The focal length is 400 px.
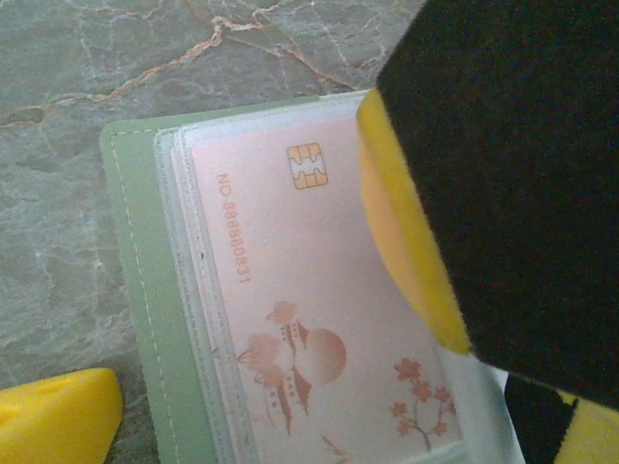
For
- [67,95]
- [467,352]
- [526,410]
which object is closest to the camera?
[467,352]

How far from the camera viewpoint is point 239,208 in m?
0.096

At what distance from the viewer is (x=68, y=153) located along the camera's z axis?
0.340 feet

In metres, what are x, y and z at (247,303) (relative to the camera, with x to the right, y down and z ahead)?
(-0.015, 0.017, 0.093)

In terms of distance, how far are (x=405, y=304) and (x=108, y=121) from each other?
9.2 cm

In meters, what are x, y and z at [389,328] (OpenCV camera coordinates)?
(0.019, 0.024, 0.097)

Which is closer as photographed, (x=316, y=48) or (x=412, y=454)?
(x=412, y=454)

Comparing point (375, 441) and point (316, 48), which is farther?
point (316, 48)

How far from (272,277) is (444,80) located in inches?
2.54

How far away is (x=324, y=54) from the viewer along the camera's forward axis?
118 millimetres

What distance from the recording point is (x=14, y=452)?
0.063 metres

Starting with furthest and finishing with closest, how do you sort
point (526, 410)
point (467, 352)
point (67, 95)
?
point (67, 95), point (526, 410), point (467, 352)

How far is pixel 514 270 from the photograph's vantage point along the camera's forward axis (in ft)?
0.130

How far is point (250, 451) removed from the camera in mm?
90

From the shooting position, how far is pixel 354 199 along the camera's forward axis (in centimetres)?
10.1

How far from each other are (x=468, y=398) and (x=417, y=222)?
70 mm

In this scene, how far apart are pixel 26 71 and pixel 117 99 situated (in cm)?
2.5

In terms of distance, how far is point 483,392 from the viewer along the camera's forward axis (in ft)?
0.317

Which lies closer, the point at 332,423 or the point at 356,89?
the point at 332,423

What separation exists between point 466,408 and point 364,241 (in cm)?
4.8

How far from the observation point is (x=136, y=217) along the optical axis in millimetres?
95

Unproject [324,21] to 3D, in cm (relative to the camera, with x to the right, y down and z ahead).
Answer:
(0.5, -6.4, 12.0)

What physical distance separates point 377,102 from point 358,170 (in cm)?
5.4
